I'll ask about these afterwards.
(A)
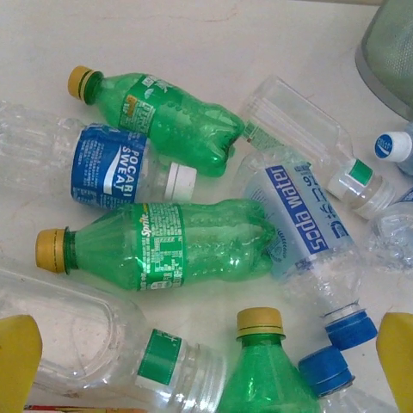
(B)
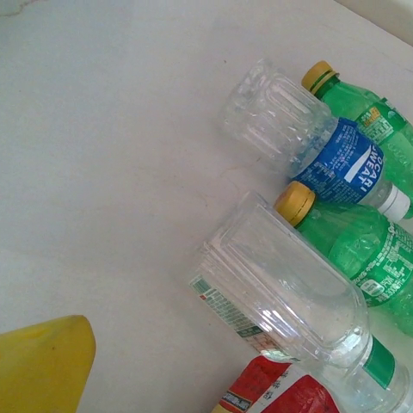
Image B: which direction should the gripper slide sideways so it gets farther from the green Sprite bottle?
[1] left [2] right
1
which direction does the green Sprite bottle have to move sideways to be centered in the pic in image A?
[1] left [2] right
2
